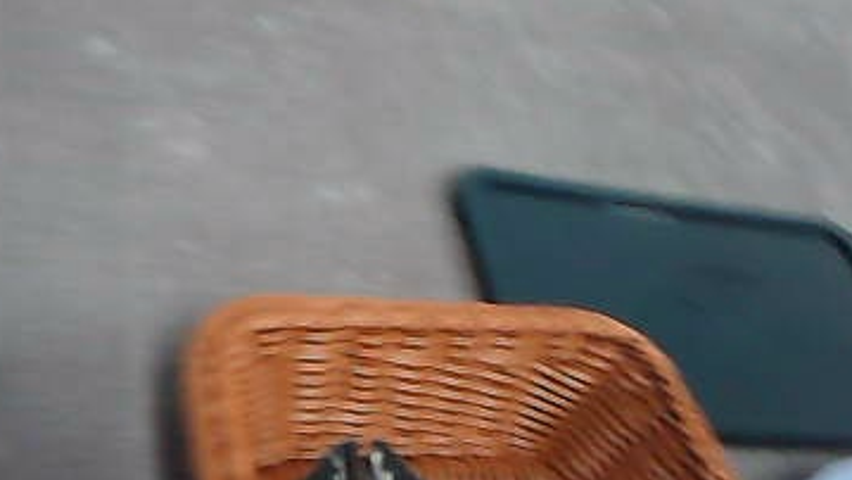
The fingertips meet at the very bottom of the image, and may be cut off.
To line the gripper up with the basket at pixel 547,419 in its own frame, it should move 7.4 cm right and 13.9 cm down.
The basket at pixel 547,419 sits 31.1 cm from the gripper's fingertips.
